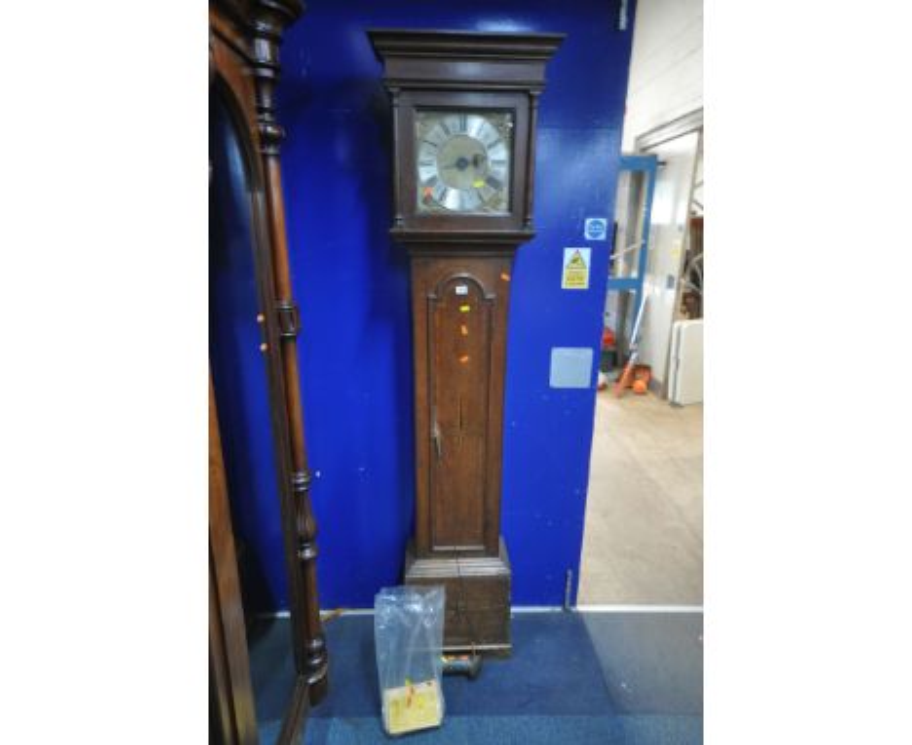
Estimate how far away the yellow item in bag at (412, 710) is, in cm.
145.0
